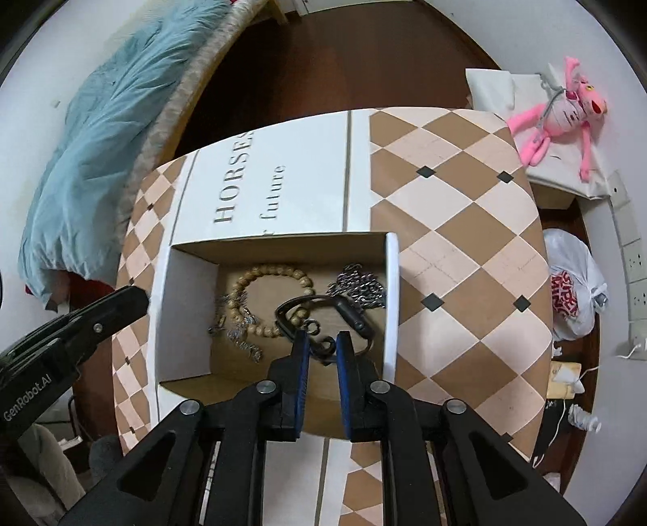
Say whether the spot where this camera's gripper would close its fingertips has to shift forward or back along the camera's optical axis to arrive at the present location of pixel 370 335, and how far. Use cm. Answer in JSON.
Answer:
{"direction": "forward", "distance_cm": 3.3}

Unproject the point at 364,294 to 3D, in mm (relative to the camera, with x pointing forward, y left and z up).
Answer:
(190, -33, -15)

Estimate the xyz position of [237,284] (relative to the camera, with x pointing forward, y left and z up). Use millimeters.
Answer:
(225, 79, -9)

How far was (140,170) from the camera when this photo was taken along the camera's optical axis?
39.2 cm

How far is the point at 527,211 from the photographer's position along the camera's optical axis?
166mm

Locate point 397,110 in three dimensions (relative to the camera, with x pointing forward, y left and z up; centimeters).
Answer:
(22.5, -8.5, 18.4)

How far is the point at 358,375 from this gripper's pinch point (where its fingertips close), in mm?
46

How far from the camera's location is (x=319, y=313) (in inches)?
8.03

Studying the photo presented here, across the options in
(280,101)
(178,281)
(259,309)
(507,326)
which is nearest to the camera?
(507,326)

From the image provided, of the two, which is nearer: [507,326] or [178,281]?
[507,326]

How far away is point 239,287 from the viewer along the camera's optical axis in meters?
0.225

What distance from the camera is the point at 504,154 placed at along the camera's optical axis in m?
0.181

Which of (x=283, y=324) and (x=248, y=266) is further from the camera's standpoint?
(x=248, y=266)

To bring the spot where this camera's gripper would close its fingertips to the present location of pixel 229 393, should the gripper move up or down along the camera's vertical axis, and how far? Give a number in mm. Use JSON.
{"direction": "down", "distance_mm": 59}

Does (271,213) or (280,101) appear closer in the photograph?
(271,213)

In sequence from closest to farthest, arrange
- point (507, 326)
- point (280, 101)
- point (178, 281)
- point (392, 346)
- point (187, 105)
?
point (392, 346) → point (507, 326) → point (178, 281) → point (187, 105) → point (280, 101)

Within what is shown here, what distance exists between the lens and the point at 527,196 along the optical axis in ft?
0.551

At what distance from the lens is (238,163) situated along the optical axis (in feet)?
0.889

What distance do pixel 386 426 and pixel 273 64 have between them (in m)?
1.590

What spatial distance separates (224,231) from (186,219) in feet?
0.242

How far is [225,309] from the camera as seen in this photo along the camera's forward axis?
23.1cm

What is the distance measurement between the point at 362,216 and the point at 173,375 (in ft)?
0.710

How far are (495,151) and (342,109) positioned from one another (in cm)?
80.7

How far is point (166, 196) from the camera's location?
1.001 feet

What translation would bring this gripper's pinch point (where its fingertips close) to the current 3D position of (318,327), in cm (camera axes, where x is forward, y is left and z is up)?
(7.1, 0.4, -0.7)

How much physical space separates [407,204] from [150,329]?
0.331m

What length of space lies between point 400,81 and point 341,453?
1.159 metres
